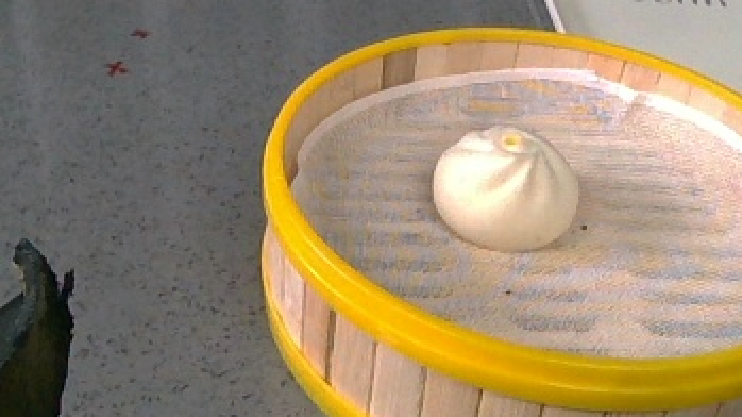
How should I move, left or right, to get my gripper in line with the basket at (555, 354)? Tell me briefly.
Right!

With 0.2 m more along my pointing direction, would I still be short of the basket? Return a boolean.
False

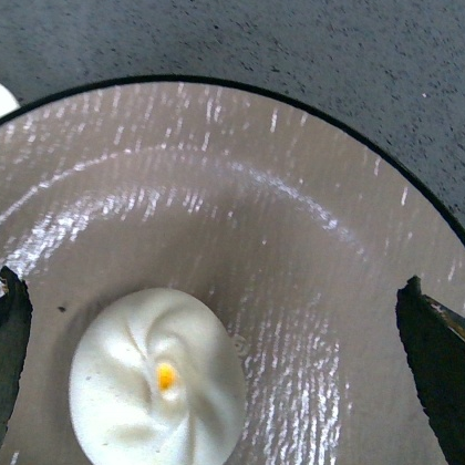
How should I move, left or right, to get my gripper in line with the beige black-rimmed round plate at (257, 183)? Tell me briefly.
Right!

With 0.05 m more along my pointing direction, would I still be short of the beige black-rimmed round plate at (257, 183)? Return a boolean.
True

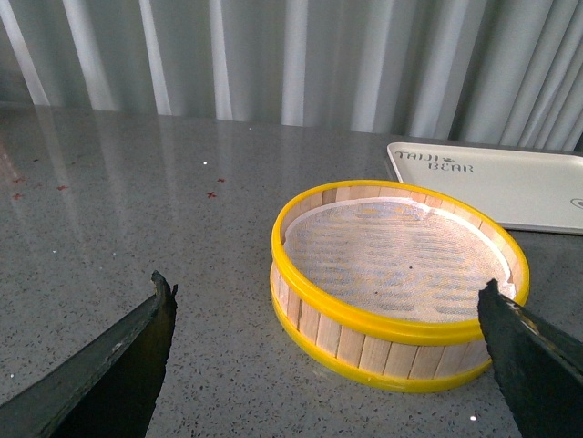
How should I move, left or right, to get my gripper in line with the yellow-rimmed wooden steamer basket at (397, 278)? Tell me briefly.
Right!

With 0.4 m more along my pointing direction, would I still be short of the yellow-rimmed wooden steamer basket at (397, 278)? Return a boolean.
False

